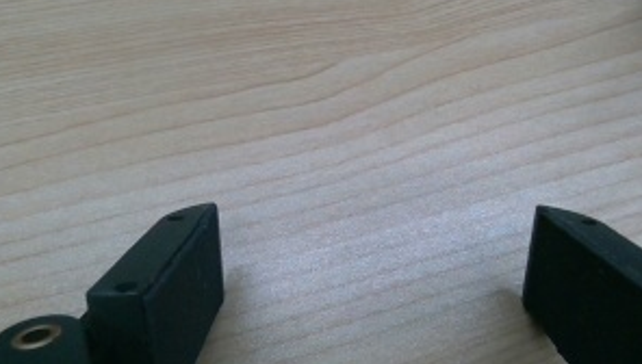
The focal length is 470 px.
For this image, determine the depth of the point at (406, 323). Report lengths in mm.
Somewhere near 102 mm.
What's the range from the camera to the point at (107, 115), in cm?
Its depth is about 13.4 cm.
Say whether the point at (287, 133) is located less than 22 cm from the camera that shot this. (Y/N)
Y
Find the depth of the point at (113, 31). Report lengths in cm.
15.3 cm.
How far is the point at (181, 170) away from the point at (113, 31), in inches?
2.4 in
